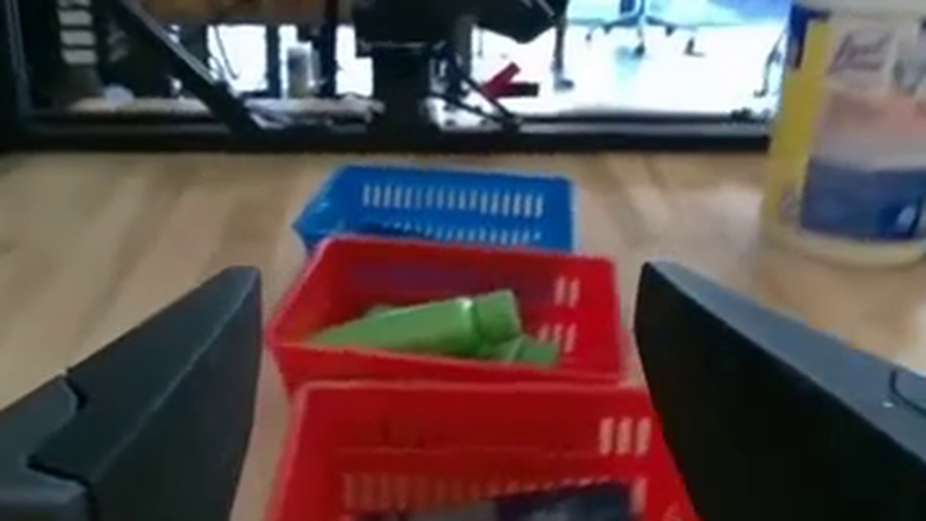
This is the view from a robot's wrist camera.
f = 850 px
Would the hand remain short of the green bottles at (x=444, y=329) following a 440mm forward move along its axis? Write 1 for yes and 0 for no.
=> 0
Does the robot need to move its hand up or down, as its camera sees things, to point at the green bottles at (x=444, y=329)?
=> Down
